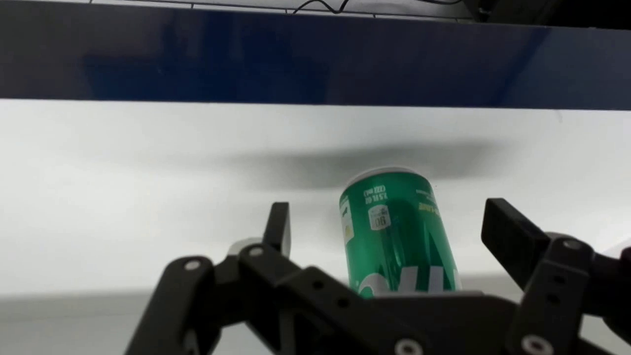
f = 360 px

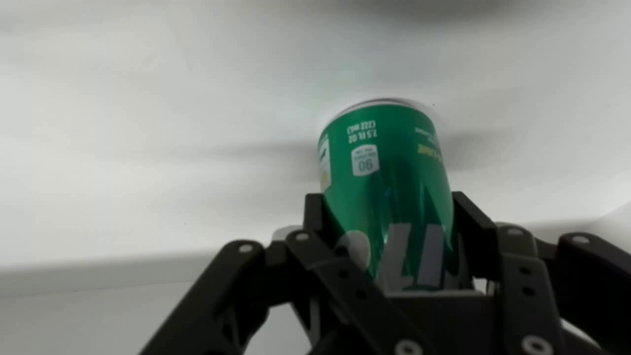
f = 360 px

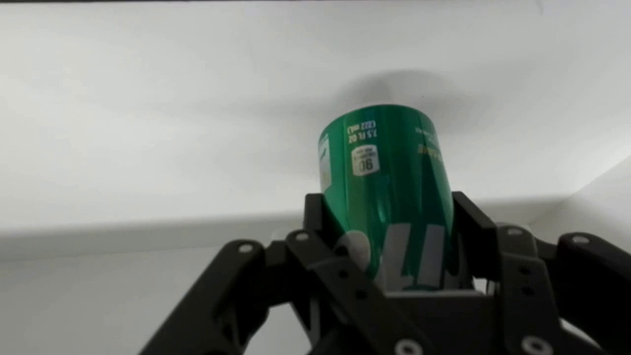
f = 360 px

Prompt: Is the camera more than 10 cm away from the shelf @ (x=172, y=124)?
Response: yes

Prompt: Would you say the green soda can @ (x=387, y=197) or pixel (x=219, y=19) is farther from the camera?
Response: pixel (x=219, y=19)

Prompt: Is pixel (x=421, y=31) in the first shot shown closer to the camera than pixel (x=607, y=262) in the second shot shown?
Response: no

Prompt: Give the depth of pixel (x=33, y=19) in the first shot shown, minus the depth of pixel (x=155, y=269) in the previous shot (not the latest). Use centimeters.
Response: -14.4 cm

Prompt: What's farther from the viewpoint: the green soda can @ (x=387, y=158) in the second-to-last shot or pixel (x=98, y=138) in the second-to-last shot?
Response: pixel (x=98, y=138) in the second-to-last shot

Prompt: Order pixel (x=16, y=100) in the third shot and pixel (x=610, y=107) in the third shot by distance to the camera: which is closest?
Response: pixel (x=16, y=100) in the third shot

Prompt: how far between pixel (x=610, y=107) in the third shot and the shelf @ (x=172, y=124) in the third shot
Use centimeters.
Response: 30.7 cm

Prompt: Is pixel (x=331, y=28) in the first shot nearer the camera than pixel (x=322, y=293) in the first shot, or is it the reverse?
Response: pixel (x=322, y=293) in the first shot

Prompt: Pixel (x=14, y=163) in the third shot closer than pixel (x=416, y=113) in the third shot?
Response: no

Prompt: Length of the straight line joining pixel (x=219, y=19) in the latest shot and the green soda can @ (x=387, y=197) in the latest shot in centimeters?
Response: 12.1 cm

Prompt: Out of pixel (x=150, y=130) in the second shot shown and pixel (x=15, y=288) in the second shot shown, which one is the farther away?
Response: pixel (x=15, y=288) in the second shot shown

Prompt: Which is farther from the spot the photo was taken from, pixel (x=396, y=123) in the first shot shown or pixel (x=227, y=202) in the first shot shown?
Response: pixel (x=227, y=202) in the first shot shown

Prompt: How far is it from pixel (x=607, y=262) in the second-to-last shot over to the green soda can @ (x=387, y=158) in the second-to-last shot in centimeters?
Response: 7.4 cm

